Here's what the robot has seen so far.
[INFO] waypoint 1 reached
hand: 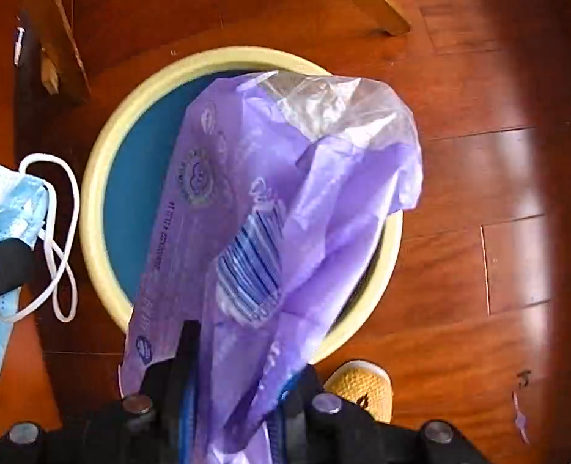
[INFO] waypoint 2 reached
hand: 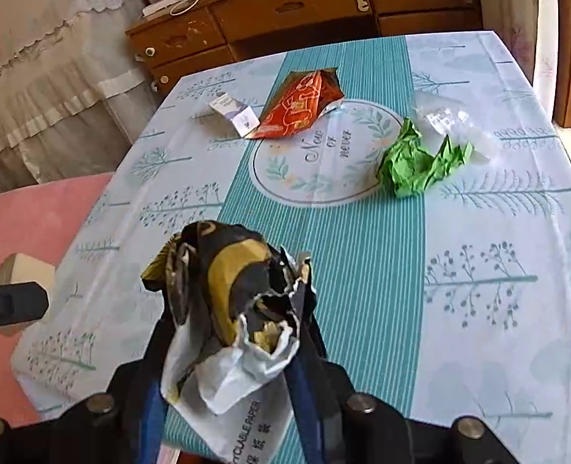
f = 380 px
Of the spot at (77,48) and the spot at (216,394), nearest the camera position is the spot at (216,394).
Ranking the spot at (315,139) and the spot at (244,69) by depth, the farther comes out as the spot at (244,69).
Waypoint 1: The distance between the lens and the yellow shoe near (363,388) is 17.1 inches.
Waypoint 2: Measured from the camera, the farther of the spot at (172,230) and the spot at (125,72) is the spot at (125,72).
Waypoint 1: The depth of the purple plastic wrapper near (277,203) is 3.3 inches.
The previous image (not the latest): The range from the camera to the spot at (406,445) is 2.7 inches.
